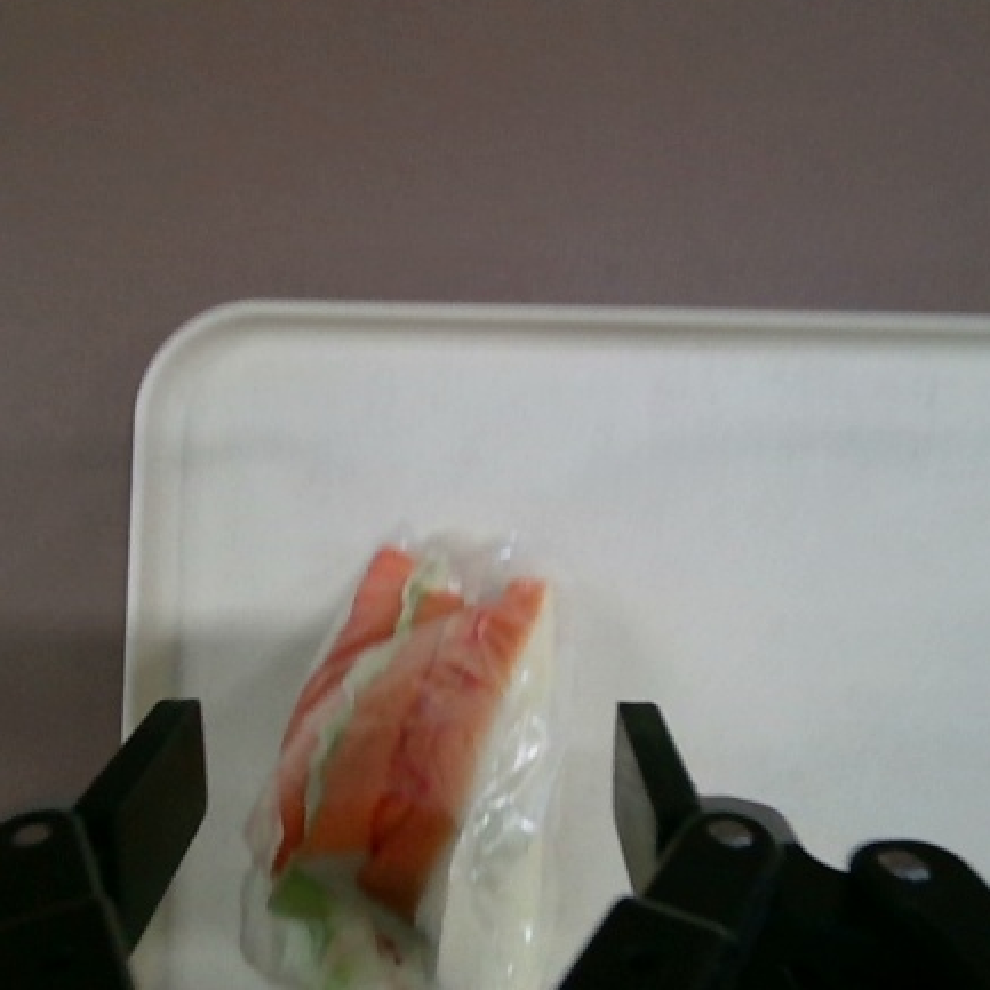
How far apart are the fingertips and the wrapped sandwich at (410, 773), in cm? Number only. 0.9
